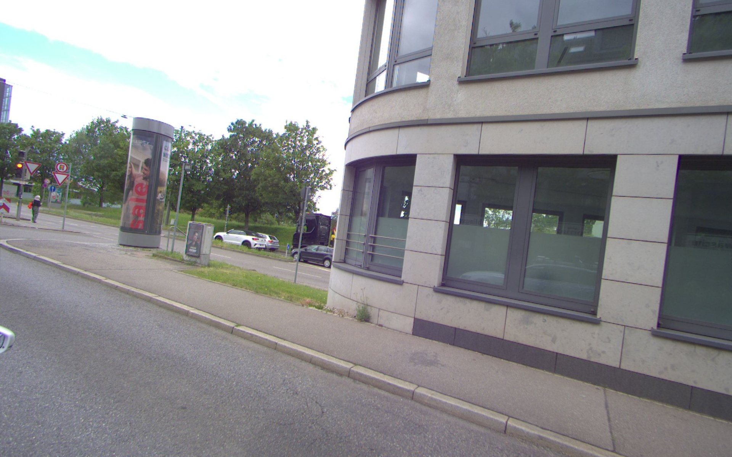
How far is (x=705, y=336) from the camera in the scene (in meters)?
4.30

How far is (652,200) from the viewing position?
4457 mm

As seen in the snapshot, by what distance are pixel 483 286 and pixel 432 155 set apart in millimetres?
2091

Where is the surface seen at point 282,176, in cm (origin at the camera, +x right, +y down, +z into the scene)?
(-735, -515, 3241)

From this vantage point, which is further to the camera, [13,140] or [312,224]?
[13,140]

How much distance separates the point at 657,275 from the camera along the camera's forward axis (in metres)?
4.41

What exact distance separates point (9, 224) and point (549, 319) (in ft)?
81.5

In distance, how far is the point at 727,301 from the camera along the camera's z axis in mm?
4222

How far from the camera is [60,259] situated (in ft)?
28.6

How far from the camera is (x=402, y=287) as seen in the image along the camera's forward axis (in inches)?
238

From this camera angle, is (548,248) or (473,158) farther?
(473,158)

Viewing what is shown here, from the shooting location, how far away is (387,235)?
667 centimetres

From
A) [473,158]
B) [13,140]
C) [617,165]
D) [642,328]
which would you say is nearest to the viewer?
[642,328]

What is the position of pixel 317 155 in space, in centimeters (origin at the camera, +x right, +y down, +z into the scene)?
(-479, -753, 3547)

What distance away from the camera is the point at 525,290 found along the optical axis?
5294mm

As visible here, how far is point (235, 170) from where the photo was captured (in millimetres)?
39797

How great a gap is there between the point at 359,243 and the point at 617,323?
13.9ft

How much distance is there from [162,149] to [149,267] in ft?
23.9

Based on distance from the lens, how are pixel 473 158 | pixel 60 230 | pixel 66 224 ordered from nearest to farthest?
pixel 473 158 < pixel 60 230 < pixel 66 224

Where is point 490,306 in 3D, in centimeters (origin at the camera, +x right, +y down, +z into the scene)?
(173, 92, 531)

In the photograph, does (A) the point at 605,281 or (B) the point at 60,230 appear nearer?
(A) the point at 605,281

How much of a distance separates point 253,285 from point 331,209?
32.6 m

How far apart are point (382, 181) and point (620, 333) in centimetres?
418
